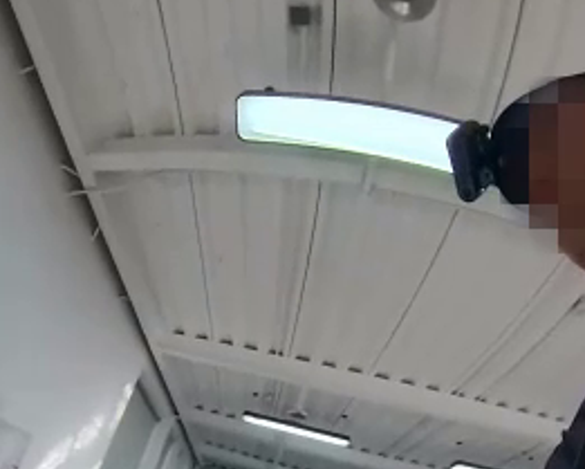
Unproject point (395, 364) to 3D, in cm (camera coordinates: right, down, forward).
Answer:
(92.5, 103.4, 288.0)

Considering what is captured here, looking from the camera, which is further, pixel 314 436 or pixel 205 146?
pixel 314 436

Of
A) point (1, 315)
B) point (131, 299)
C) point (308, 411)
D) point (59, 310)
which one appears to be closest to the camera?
point (1, 315)

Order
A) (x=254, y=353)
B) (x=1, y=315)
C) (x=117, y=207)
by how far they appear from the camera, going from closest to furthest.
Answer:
(x=1, y=315) < (x=117, y=207) < (x=254, y=353)

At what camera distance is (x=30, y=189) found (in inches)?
60.03

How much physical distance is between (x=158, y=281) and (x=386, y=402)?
228.7 centimetres

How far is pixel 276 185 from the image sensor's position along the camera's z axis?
203.5 cm

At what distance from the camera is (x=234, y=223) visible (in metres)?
2.230

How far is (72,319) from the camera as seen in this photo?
1.884 metres

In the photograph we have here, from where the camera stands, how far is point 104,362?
2.271 meters

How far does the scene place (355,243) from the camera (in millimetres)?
2207

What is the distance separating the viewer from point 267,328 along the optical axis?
112.69 inches

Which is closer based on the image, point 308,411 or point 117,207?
point 117,207

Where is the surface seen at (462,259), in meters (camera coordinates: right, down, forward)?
(1.016, 0.097, 2.140)

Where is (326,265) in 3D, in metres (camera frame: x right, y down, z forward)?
(0.221, 0.199, 2.356)

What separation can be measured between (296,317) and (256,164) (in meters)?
1.406

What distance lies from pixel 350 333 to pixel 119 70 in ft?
7.701

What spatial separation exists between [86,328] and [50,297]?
47.8cm

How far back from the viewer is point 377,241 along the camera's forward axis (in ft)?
7.122

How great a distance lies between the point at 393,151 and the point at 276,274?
4.251 feet

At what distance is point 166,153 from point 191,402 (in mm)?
3708

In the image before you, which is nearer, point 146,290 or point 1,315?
point 1,315

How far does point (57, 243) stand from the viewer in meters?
1.745
